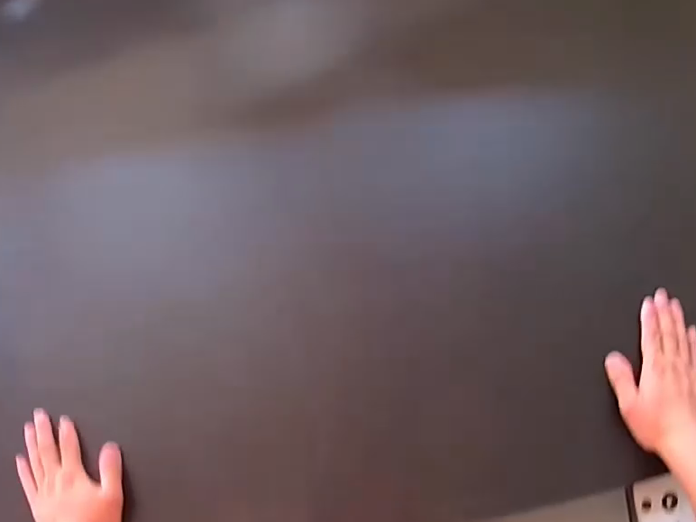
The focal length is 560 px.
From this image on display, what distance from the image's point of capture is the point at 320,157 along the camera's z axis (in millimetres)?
1298

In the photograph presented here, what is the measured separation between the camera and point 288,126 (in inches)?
53.08

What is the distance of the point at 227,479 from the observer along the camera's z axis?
1305 millimetres

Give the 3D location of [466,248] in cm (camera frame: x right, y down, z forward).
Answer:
(27.2, -3.1, 125.4)

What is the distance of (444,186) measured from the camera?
4.182ft

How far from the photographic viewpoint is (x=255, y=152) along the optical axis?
1.29m

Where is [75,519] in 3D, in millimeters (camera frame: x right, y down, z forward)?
(-258, 248, 442)

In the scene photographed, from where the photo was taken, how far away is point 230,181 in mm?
1281

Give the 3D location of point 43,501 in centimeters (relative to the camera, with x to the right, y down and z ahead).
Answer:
(-31.0, 24.6, 46.9)

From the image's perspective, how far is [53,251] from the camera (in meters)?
1.08

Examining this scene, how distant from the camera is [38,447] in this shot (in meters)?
0.51

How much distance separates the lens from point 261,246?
1315 millimetres
